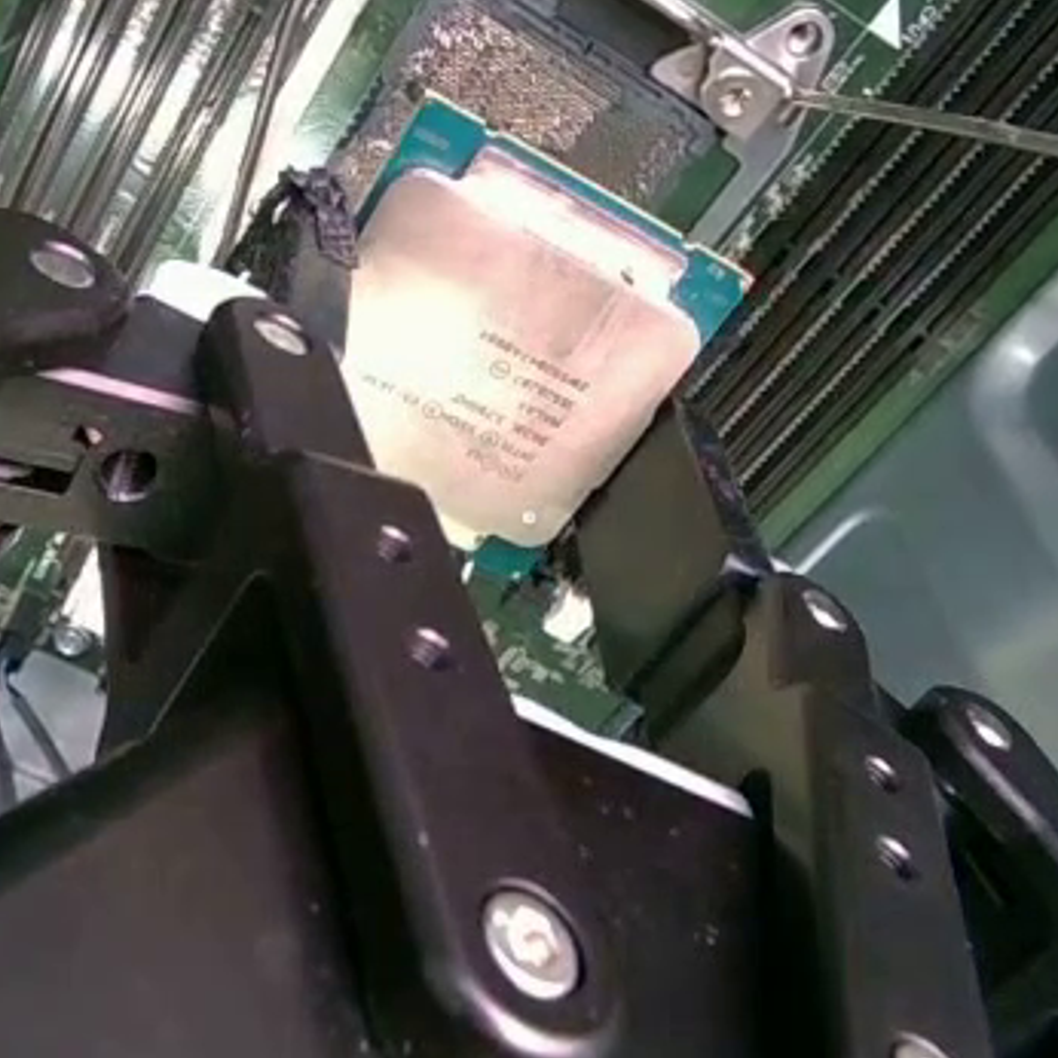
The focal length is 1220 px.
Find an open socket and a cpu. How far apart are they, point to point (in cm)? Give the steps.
Open socket: pixel (551, 62), depth ≈ 19.2 cm
Cpu: pixel (530, 347), depth ≈ 14.8 cm
Offset in the image plane ≈ 4.9 cm
Depth offset = 19.2 − 14.8 = 4.4 cm
Distance = √(offset in the image plane² + depth offset²) = √(4.9² + 4.4²) = 6.6 cm
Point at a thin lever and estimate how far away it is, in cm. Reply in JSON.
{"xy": [983, 126], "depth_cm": 14.7}
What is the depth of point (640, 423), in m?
0.155
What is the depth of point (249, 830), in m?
0.070
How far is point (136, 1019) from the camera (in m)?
0.057
